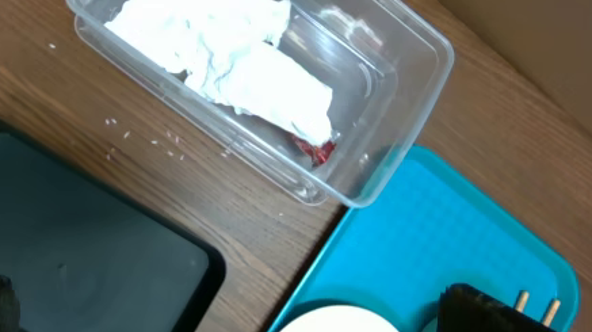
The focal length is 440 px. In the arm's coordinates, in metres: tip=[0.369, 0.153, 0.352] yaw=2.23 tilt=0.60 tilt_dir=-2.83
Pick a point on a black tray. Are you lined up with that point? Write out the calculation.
Black tray: at (10, 216)
Going straight down, the gripper lands at: (151, 213)
Error right in the picture ~ -0.132 m
Error up in the picture ~ -0.003 m
Picture right, in the arm's axes = (cos(yaw), sin(yaw)) = (cos(2.23), sin(2.23)) = (-0.612, 0.790)
Picture up, in the arm's axes = (-sin(yaw), cos(yaw)) = (-0.790, -0.612)
Move = error right * picture right + error up * picture up = -0.132 * (-0.612, 0.790) + (-0.003) * (-0.790, -0.612) = (0.083, -0.102) m
Goal = tip + move = (0.369, 0.153) + (0.083, -0.102) = (0.452, 0.051) m
Length of the move = sqrt(0.083**2 + (-0.102)**2) = 0.132 m
Lined up (within 0.02 m)? 0.132 >= 0.02, so no
